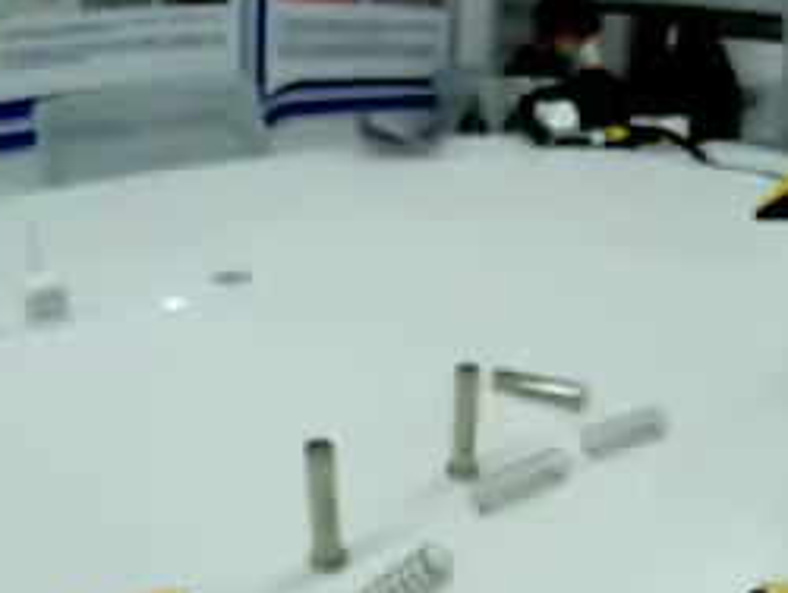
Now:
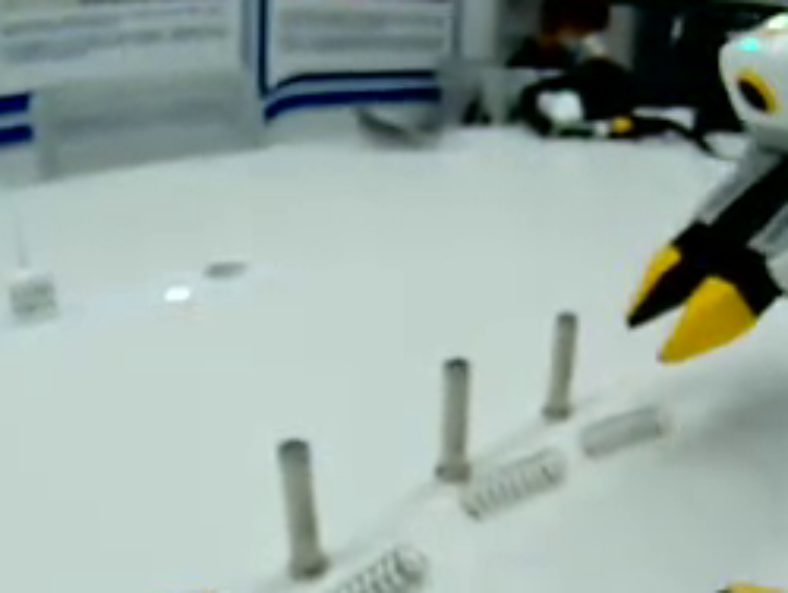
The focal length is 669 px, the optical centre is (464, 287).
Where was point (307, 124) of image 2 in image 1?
[306, 131]
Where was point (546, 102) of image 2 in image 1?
[543, 110]
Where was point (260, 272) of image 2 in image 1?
[266, 279]
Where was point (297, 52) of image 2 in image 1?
[296, 59]
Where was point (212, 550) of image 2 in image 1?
[236, 545]
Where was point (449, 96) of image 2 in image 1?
[445, 103]
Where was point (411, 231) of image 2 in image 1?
[413, 240]
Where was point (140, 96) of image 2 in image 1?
[143, 104]
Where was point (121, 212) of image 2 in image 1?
[127, 220]
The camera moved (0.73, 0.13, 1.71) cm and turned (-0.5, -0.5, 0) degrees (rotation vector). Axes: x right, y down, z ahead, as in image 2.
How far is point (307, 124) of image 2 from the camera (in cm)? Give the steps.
Same point in image 1: (306, 131)
Lens distortion: small
Without the rotation = (306, 131) rotated by (0.5, 0.5, 0) degrees = (312, 125)
Disparity in x = 312 − 307 = 5 px, too small to triangulate
Depth ≈ 241.1 cm
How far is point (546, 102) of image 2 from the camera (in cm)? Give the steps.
Same point in image 1: (543, 110)
Lens distortion: small
Without the rotation = (543, 110) rotated by (0.5, 0.5, 0) degrees = (549, 104)
Disparity in x = 549 − 546 = 3 px, too small to triangulate
Depth ≈ 135.2 cm
